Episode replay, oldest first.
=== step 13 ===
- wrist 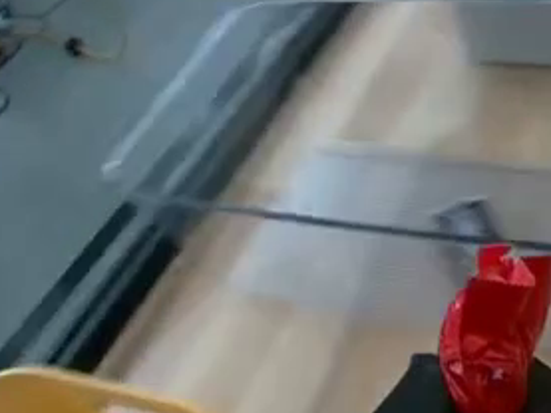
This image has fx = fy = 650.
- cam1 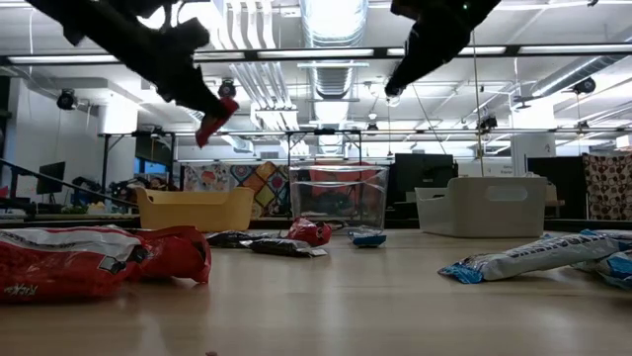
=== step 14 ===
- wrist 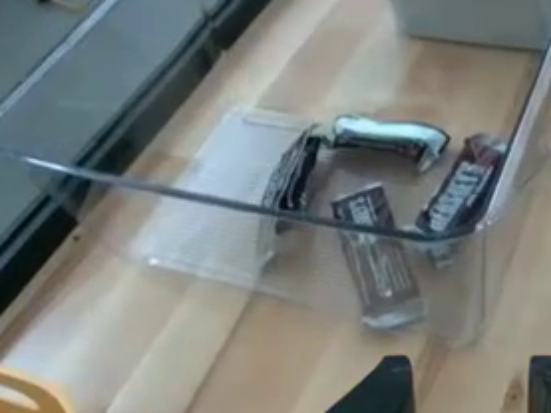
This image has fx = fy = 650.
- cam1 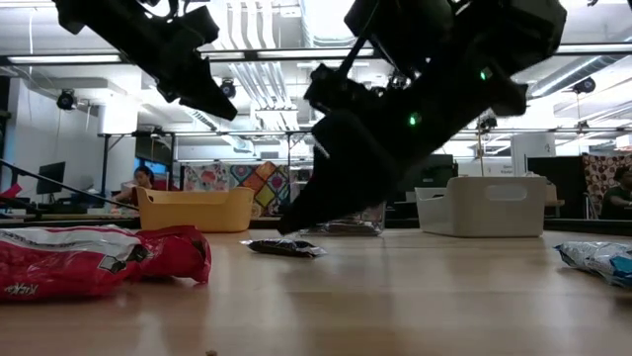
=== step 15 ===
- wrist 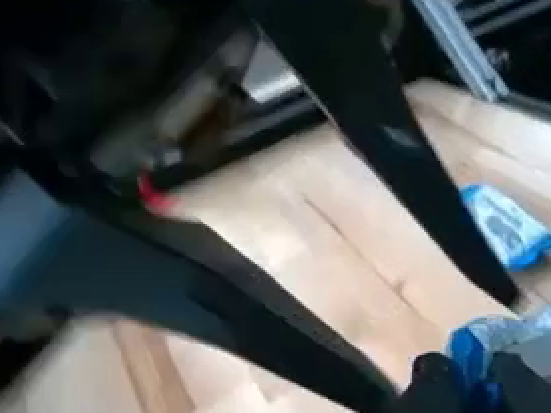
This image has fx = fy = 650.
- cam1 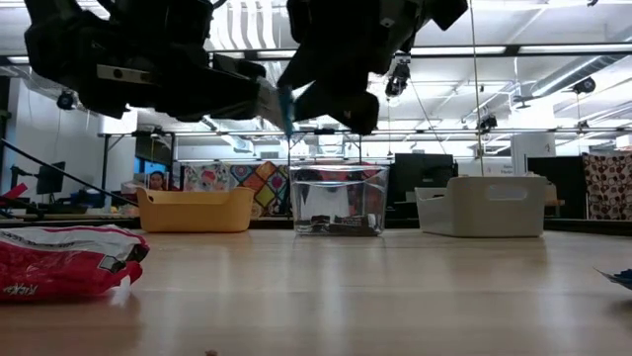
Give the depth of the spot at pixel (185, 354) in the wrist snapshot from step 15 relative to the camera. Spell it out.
Thirty-seven centimetres.

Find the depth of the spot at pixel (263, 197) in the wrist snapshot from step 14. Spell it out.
Thirty-seven centimetres.

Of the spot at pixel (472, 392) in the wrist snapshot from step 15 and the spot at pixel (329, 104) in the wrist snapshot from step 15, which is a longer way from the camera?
The spot at pixel (329, 104) in the wrist snapshot from step 15.

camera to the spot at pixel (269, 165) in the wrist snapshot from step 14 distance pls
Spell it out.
Forty centimetres.

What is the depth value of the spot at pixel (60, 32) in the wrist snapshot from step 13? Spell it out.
Two hundred seventy-six centimetres.

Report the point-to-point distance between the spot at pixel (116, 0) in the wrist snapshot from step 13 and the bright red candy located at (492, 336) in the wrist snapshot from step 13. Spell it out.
Two hundred ninety centimetres.

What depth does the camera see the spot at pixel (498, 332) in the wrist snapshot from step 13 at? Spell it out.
Eight centimetres.

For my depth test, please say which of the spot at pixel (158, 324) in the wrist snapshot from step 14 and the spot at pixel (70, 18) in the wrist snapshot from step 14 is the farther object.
The spot at pixel (70, 18) in the wrist snapshot from step 14.

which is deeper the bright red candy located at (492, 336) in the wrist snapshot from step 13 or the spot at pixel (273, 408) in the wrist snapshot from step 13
The spot at pixel (273, 408) in the wrist snapshot from step 13.

